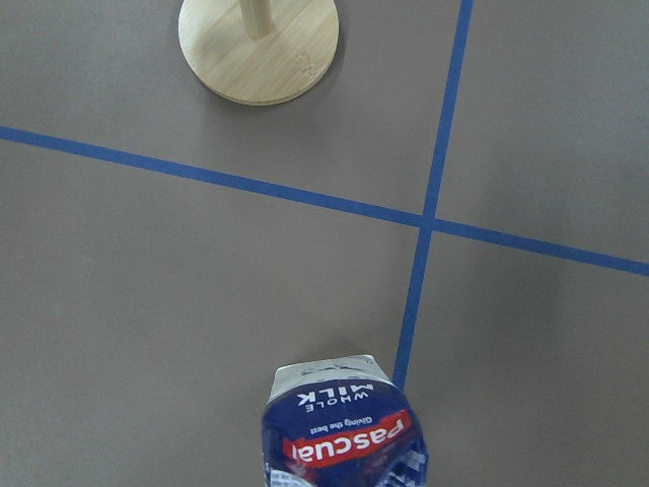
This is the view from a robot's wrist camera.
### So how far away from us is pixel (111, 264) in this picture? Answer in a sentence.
The z-distance from the camera to pixel (111, 264) is 14.1 in.

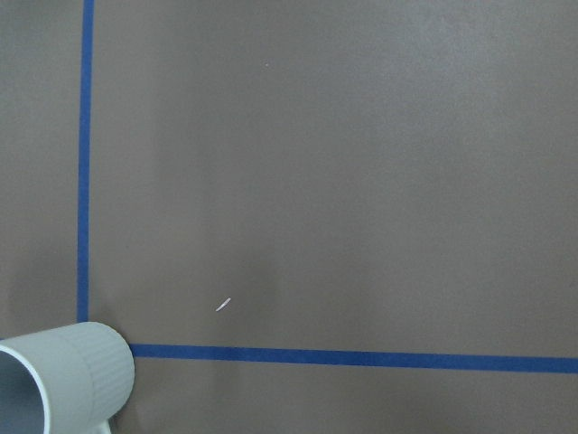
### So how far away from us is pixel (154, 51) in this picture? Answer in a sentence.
The z-distance from the camera to pixel (154, 51) is 13.4 in.

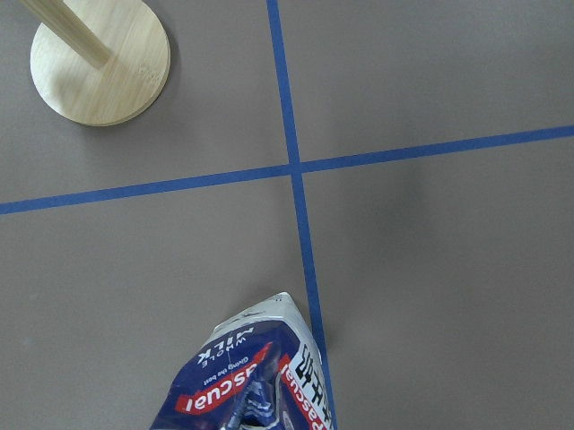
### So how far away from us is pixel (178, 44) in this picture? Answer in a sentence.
The z-distance from the camera to pixel (178, 44) is 15.3 in.

